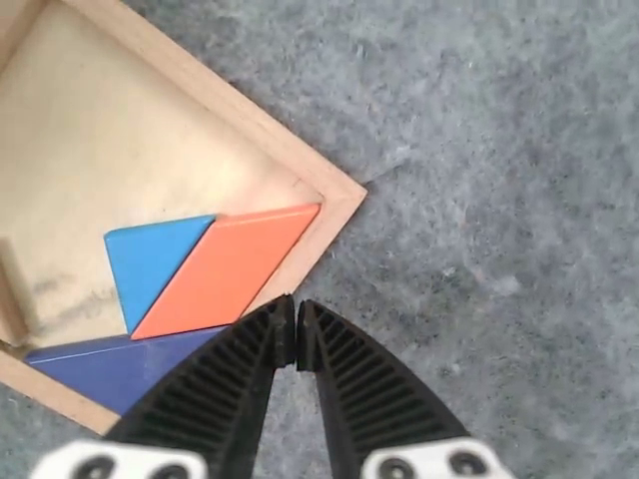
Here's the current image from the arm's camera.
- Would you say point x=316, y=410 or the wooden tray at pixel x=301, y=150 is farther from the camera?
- Point x=316, y=410.
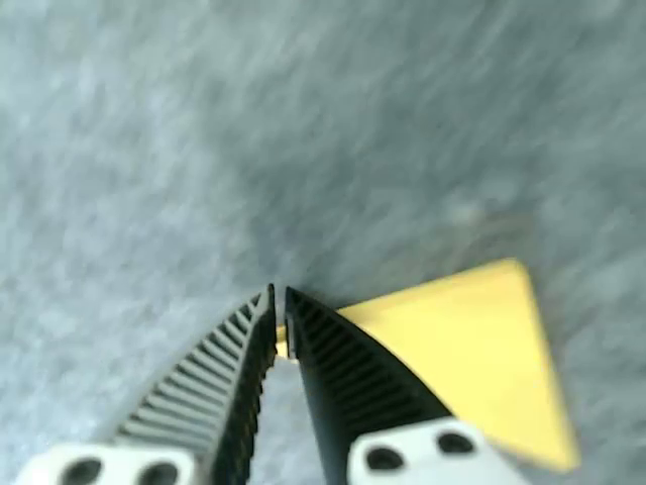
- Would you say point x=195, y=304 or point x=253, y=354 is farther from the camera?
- Point x=195, y=304.
